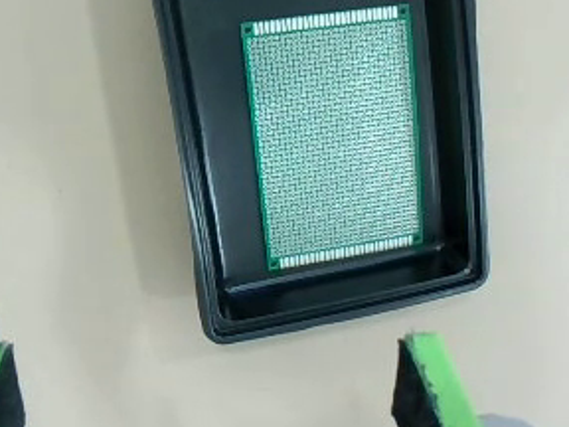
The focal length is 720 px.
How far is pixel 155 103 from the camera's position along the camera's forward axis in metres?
0.309

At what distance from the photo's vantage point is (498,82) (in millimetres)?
339

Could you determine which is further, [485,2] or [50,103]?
[485,2]

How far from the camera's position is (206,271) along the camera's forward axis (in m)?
0.308

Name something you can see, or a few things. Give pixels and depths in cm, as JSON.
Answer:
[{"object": "board", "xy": [332, 141], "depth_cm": 32.9}]

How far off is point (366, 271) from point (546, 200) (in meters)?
0.107

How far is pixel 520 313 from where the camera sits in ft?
1.271

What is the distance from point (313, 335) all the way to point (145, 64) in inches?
6.34

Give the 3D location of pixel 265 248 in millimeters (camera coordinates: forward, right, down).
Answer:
(340, -9, 17)

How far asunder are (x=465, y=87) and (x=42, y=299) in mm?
221

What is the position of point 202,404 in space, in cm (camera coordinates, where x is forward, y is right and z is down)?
(36.6, -4.2, 10.1)

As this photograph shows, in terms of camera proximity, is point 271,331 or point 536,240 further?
point 536,240

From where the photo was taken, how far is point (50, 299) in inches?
13.03

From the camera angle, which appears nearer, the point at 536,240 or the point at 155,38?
the point at 155,38

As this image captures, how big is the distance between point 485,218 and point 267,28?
0.443ft

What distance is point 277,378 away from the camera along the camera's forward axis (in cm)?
37.0

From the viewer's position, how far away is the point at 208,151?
31.8 cm

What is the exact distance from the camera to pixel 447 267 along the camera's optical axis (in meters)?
0.345
